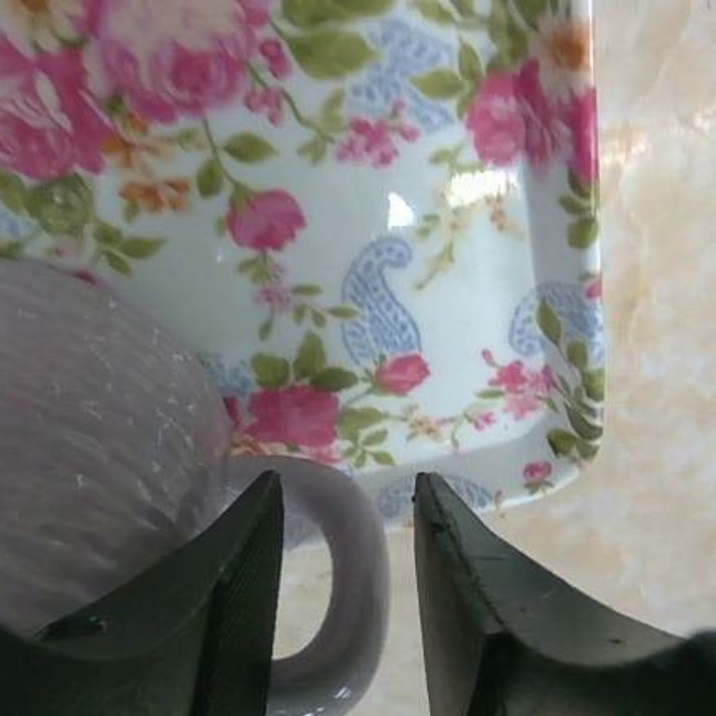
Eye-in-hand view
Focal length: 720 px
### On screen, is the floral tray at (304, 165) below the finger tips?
No.

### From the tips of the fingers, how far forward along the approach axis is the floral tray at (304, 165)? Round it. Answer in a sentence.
In the pointing direction, the distance still to close between the jaws and the floral tray at (304, 165) is 5 centimetres.

